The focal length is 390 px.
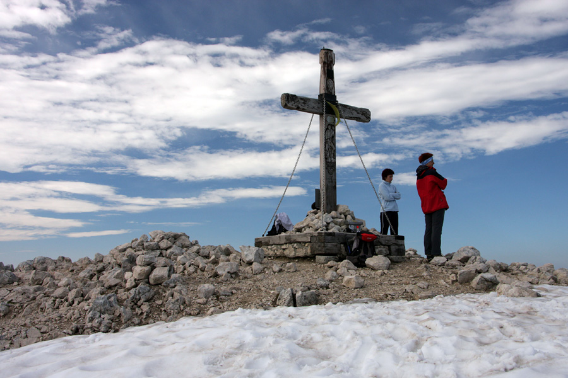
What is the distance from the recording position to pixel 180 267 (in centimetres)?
677

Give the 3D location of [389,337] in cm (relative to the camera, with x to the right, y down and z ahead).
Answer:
(96, 136, 353)

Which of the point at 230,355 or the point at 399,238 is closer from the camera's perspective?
the point at 230,355

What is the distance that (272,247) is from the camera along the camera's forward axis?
28.9 feet

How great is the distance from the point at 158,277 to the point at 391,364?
4144 millimetres

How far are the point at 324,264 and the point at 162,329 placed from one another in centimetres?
379

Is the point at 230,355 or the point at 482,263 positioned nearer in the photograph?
the point at 230,355

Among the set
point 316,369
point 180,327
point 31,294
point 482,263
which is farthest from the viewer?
point 482,263

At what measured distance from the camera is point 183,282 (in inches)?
246

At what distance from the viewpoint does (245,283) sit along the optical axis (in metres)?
6.37

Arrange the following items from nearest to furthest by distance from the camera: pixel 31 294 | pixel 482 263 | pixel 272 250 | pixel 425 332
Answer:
1. pixel 425 332
2. pixel 31 294
3. pixel 482 263
4. pixel 272 250

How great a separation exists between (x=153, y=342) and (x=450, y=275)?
501 cm

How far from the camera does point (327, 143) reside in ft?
31.3

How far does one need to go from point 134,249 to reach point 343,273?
393cm

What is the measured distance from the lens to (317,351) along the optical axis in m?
3.36

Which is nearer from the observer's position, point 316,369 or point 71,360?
point 316,369

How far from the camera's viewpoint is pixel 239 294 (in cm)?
593

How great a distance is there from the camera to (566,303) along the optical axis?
4.97 metres

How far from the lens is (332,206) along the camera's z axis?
955cm

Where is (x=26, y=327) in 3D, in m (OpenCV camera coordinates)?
(-3.43, 1.85, 5.16)

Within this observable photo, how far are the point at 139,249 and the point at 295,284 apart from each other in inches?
124

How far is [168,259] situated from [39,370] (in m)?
3.22

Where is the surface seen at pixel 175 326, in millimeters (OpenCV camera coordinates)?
(-1340, 1699, 4797)
